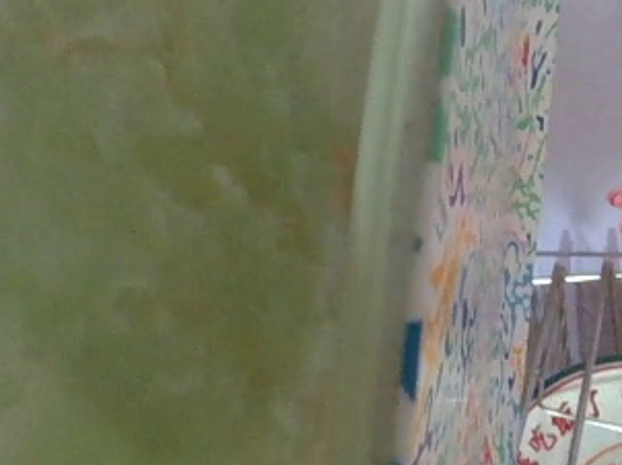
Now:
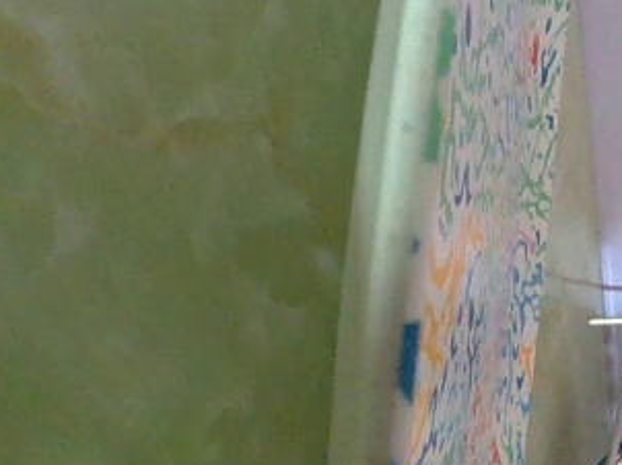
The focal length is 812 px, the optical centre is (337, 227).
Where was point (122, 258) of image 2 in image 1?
[33, 143]
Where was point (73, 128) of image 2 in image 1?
out of view
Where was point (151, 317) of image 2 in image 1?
[60, 196]
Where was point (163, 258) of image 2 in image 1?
[70, 149]
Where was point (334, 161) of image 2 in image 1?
[227, 92]
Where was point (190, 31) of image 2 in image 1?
out of view
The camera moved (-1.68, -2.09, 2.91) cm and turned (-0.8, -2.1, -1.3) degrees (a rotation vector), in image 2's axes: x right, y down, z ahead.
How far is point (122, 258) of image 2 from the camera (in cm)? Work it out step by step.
Match in image 1: (33, 143)
Lens distortion: small
Without the rotation = (33, 143) rotated by (0.8, 2.1, 1.3) degrees = (68, 126)
Parallax in y = 126 − 258 = -132 px
Pixels from centre = 126 − 227 = -101 px
Depth = (focal length × move down − pixels from centre × move ahead) ÷ parallax = (812 × (-2.09) − (-101) × 2.91) ÷ (-132) = (-1697.08 − (-293.91)) ÷ (-132) = -1403.17 ÷ (-132) = 10.6 cm
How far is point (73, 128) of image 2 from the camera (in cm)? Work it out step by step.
Match in image 1: out of view, so can't triangulate
Estimated depth ≈ 9.6 cm
